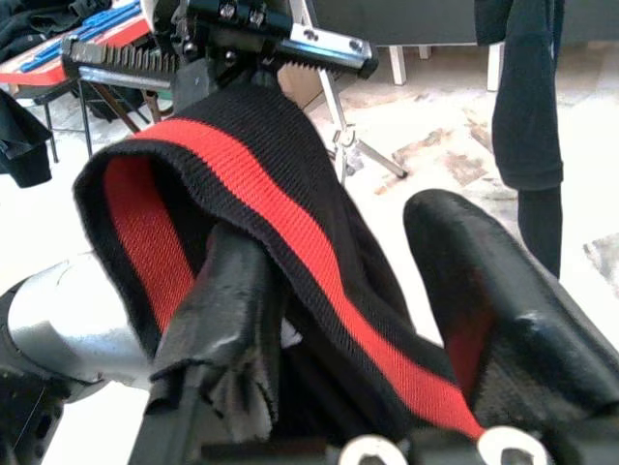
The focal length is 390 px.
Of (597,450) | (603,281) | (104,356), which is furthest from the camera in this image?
(603,281)

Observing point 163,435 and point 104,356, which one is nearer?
point 163,435

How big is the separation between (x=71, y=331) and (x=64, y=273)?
0.038 meters

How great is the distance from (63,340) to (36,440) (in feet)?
0.184

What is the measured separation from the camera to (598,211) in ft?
3.042

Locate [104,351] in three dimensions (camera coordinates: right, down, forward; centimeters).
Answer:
(-11.9, 7.3, 22.2)

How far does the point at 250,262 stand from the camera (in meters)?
0.066

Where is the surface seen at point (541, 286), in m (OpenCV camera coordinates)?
(0.036, 0.010, 0.061)

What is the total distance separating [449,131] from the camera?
1329 millimetres

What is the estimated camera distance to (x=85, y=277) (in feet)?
0.749

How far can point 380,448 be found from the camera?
0.191ft

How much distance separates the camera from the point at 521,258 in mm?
65

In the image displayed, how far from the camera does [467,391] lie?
0.073 metres

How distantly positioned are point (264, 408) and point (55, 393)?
22.9cm

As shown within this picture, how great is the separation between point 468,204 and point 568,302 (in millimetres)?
29

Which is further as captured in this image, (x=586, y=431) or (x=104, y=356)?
(x=104, y=356)

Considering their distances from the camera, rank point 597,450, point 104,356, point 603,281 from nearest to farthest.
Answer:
1. point 597,450
2. point 104,356
3. point 603,281

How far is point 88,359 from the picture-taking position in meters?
0.226

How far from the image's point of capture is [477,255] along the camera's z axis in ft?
0.220

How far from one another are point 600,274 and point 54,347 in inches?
39.44

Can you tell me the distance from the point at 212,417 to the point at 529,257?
0.060 m

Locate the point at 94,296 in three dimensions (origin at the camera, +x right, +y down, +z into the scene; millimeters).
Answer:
(-125, 42, 222)
